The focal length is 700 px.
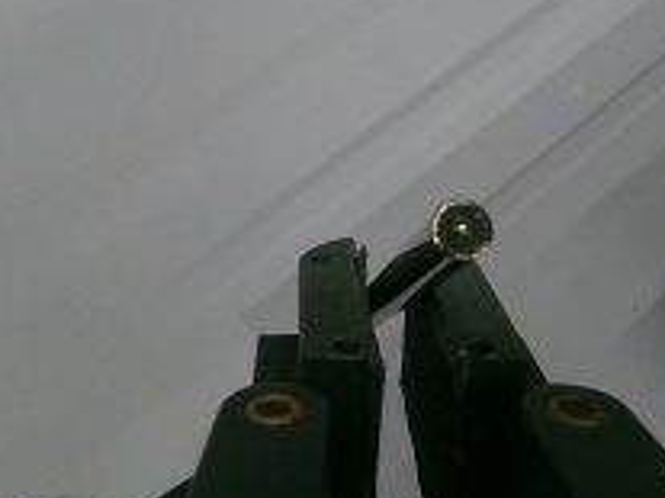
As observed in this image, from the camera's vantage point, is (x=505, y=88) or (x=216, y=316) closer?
(x=216, y=316)

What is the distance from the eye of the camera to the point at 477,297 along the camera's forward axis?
9.2 cm

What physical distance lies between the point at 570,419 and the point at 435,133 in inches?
4.95

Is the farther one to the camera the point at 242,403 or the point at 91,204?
the point at 91,204

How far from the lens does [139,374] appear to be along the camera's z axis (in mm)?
160

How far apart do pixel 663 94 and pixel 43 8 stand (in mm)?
175

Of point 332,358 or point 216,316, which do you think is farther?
point 216,316

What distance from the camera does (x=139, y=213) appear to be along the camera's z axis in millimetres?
174

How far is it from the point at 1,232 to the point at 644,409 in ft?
0.526

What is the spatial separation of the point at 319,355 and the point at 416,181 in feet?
0.356

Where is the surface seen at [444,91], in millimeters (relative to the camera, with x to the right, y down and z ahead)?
(31, -43, 192)

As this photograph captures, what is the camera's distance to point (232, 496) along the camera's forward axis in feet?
0.198

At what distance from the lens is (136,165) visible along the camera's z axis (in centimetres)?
17.9

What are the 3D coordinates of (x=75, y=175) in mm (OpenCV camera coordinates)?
(-66, -19, 177)

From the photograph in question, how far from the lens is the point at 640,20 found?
20.5 centimetres

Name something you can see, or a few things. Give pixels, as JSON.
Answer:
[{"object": "shiny metal corner post", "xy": [448, 239]}]

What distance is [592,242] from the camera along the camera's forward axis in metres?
0.178

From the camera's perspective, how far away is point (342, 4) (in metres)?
0.201
